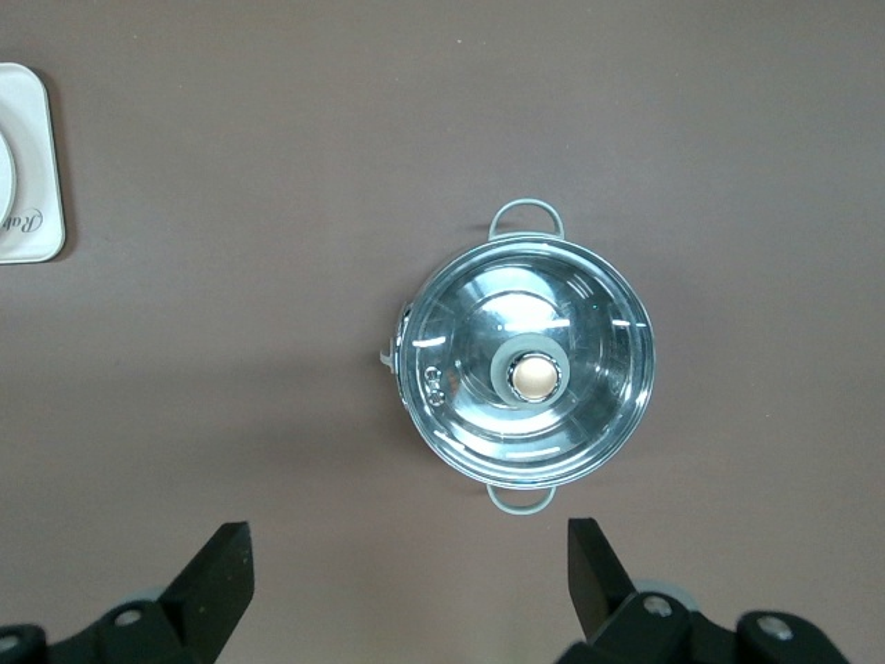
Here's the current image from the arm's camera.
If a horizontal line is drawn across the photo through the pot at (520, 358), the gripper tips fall below it.
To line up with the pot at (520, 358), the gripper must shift right.
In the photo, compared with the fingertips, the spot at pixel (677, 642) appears lower.
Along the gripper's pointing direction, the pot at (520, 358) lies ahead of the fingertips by 30 cm.
